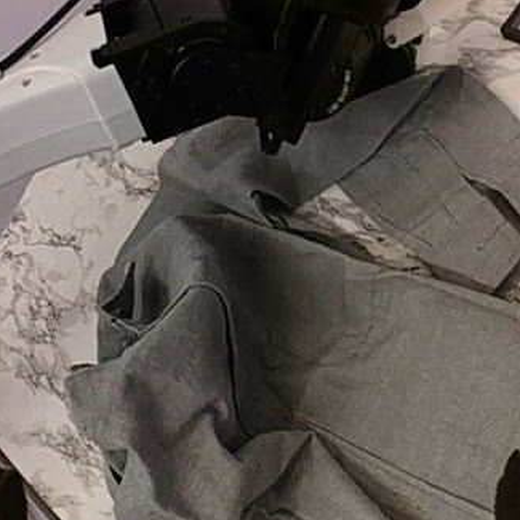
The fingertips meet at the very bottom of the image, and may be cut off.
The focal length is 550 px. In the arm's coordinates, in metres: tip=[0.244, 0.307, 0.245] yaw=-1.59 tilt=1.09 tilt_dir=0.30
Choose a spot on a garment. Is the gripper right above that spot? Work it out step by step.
Garment: pixel (306, 413)
Spot straight below the gripper: (471, 503)
Gap right in the image ~ -0.097 m
Gap up in the image ~ 0.069 m
Image right, in the arm's axes = (cos(yaw), sin(yaw)) = (cos(-1.59), sin(-1.59)) = (-0.019, -1.000)
Image up, in the arm's axes = (-sin(yaw), cos(yaw)) = (1.000, -0.019)
Move = gap right * image right + gap up * image up = -0.097 * (-0.019, -1.000) + 0.069 * (1.000, -0.019) = (0.071, 0.096) m
New position = tip + move = (0.244, 0.307) + (0.071, 0.096) = (0.315, 0.403) m
Length of the move = sqrt(0.071**2 + 0.096**2) = 0.119 m
Lined up (within 0.02 m)? 0.119 >= 0.02, so no
